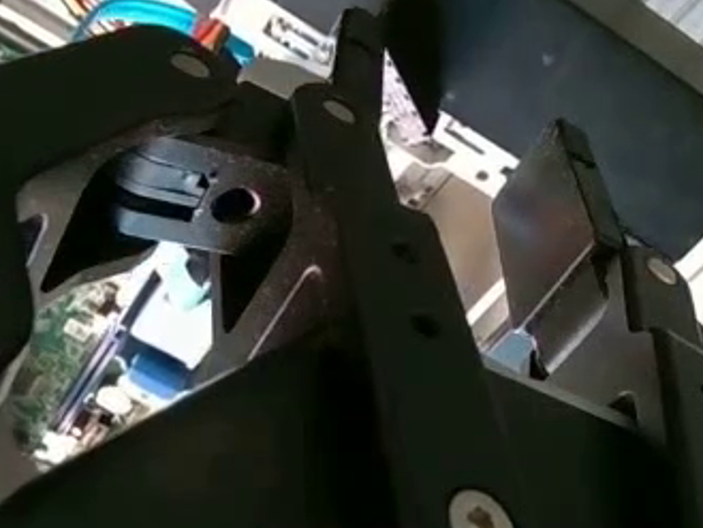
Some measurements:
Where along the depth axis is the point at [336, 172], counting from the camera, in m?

0.098 metres

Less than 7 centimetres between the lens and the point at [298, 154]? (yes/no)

No

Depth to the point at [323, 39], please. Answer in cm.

18.0 centimetres

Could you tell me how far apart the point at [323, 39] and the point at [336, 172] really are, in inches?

3.6 inches

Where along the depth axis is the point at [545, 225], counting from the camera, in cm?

14.1 centimetres

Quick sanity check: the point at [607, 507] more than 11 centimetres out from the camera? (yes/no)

No

